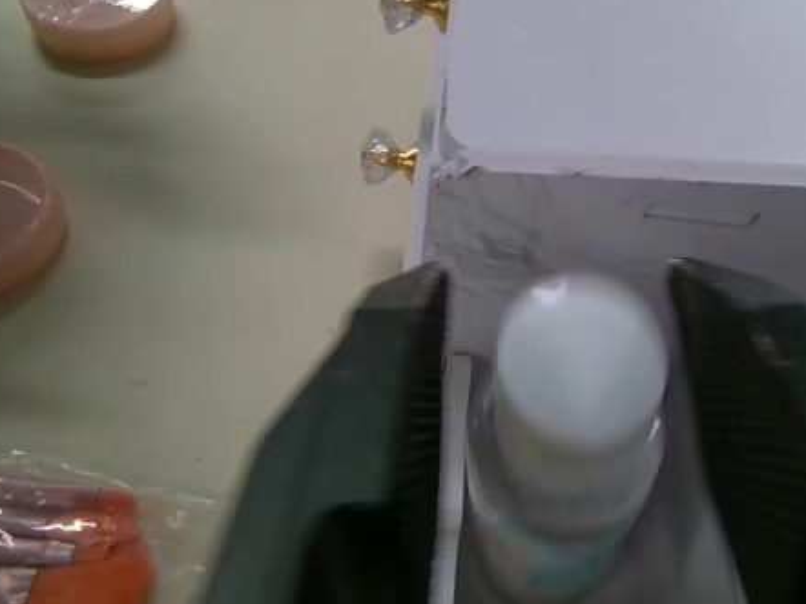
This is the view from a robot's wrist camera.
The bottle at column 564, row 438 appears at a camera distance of 9.3 centimetres.
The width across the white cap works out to 2.2 centimetres.
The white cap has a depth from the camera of 9.3 centimetres.
